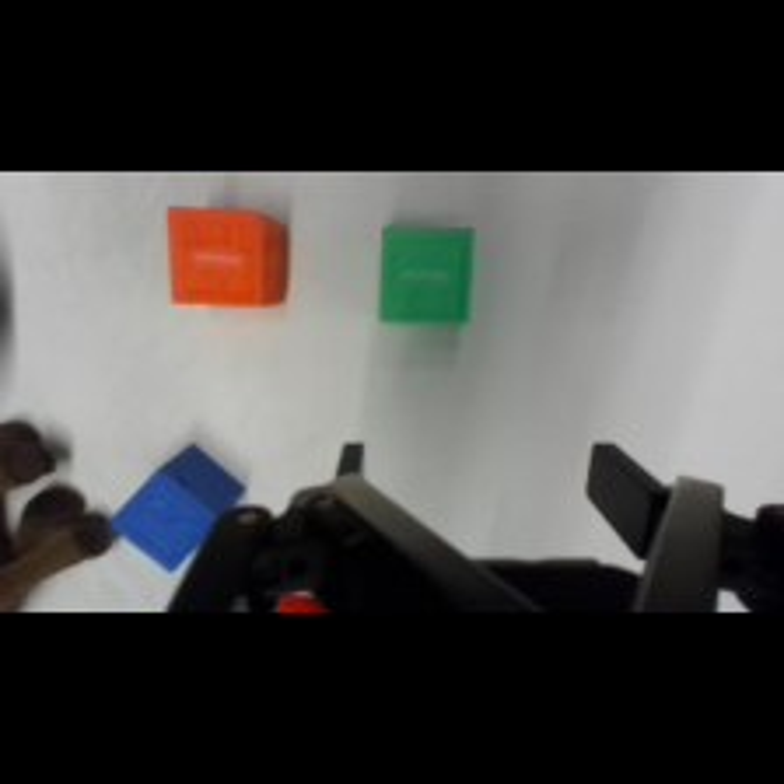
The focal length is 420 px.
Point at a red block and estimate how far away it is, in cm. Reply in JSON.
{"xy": [225, 257], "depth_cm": 24.6}
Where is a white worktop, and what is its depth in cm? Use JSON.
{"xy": [579, 351], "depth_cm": 31.1}
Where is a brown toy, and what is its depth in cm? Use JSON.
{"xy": [40, 509], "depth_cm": 31.0}
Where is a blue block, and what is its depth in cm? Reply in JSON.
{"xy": [176, 505], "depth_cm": 28.3}
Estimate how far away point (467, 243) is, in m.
0.247
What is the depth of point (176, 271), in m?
0.246
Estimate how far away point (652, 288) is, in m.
0.303
